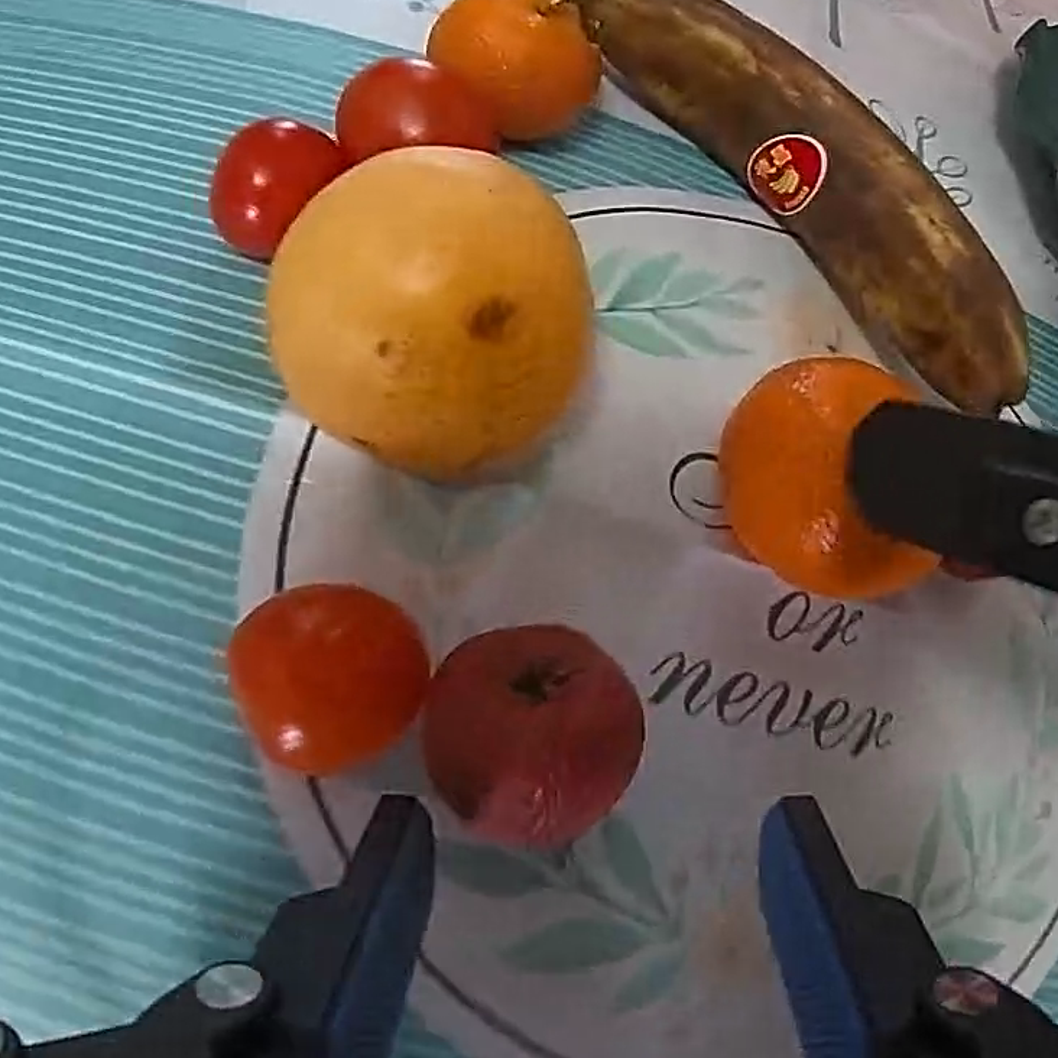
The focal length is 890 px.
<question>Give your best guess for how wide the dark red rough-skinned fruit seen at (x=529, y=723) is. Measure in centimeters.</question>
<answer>3.2 centimeters</answer>
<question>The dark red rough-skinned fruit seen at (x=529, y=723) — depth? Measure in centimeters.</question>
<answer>12.1 centimeters</answer>
